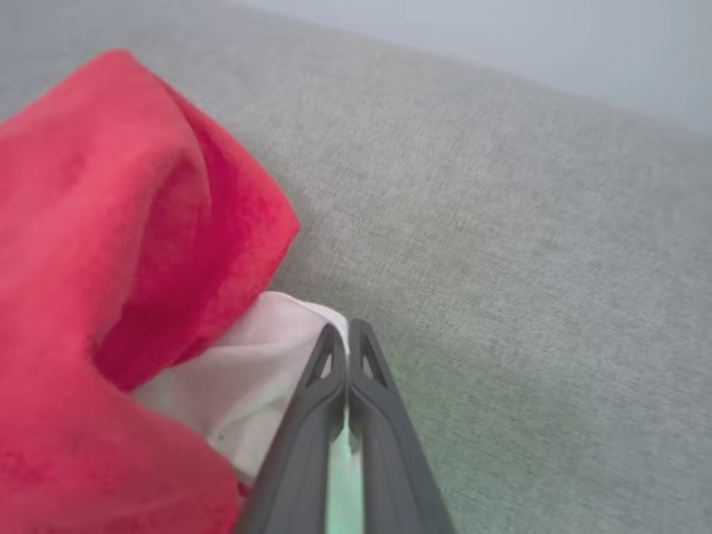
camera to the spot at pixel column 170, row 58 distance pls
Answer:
Looks like 251 millimeters.
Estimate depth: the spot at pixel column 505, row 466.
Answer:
Around 143 millimeters.
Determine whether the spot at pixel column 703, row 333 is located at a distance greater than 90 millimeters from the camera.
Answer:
Yes
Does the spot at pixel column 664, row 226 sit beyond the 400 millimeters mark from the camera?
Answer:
No
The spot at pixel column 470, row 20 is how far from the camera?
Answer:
About 344 millimeters from the camera.
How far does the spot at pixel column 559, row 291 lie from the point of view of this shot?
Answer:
It's 169 millimeters away.
